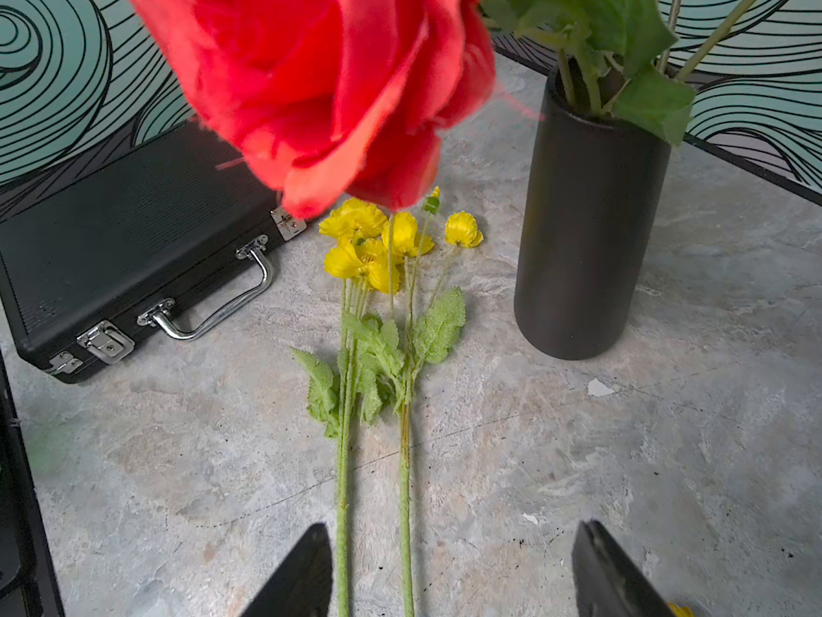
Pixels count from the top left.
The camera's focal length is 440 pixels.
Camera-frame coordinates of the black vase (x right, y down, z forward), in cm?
(8.5, -6.9, 23.9)
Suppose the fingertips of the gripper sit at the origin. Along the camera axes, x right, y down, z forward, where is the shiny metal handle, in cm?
(-27.6, -3.4, 31.9)
